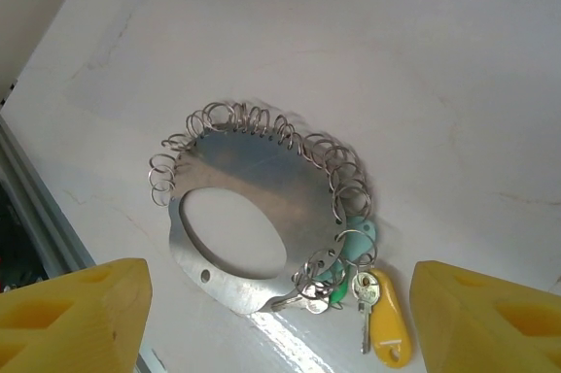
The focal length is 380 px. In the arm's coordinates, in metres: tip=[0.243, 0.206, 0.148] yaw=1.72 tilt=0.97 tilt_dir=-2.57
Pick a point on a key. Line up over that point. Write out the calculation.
Key: at (363, 292)
Spot straight below the gripper: (410, 289)
Offset right in the image ≈ -0.024 m
Offset up in the image ≈ -0.001 m
Image right, in the arm's axes = (cos(yaw), sin(yaw)) = (cos(1.72), sin(1.72)) = (-0.149, 0.989)
Image up, in the arm's axes = (-sin(yaw), cos(yaw)) = (-0.989, -0.149)
Move = offset right × image right + offset up × image up = -0.024 × (-0.149, 0.989) + (-0.001) × (-0.989, -0.149) = (0.005, -0.024) m
Goal = tip + move = (0.243, 0.206) + (0.005, -0.024) = (0.248, 0.182) m
Length of the move = √(0.005² + (-0.024)²) = 0.025 m
Lined up already (within 0.02 m)? 0.025 ≥ 0.02, so no
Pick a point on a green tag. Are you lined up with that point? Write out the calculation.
Green tag: at (356, 242)
Spot straight below the gripper: (410, 289)
Offset right in the image ≈ -0.027 m
Offset up in the image ≈ 0.025 m
Image right, in the arm's axes = (cos(yaw), sin(yaw)) = (cos(1.72), sin(1.72)) = (-0.149, 0.989)
Image up, in the arm's axes = (-sin(yaw), cos(yaw)) = (-0.989, -0.149)
Move = offset right × image right + offset up × image up = -0.027 × (-0.149, 0.989) + 0.025 × (-0.989, -0.149) = (-0.021, -0.030) m
Goal = tip + move = (0.243, 0.206) + (-0.021, -0.030) = (0.222, 0.176) m
Length of the move = √((-0.021)² + (-0.030)²) = 0.037 m
Lined up (within 0.02 m)? 0.037 ≥ 0.02, so no
